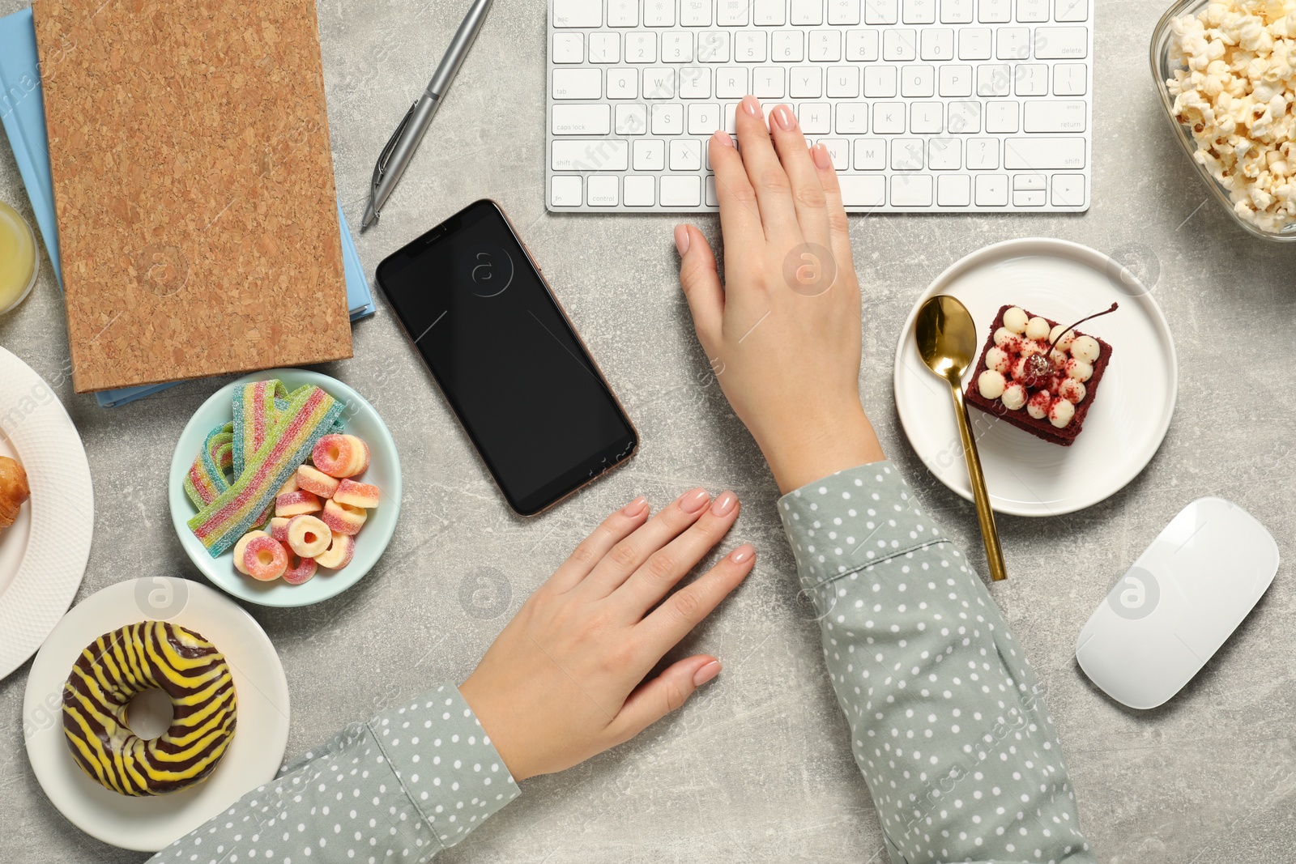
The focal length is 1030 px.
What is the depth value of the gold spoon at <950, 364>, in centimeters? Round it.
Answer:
Approximately 51 cm.
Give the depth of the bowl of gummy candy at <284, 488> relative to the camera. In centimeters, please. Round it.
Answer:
It's about 51 cm away.
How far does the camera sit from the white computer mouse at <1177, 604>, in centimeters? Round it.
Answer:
50 cm, roughly.
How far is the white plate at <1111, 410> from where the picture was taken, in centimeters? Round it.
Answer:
It's roughly 51 cm from the lens.
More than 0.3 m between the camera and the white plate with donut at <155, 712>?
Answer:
yep
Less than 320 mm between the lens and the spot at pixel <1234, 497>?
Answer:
nope
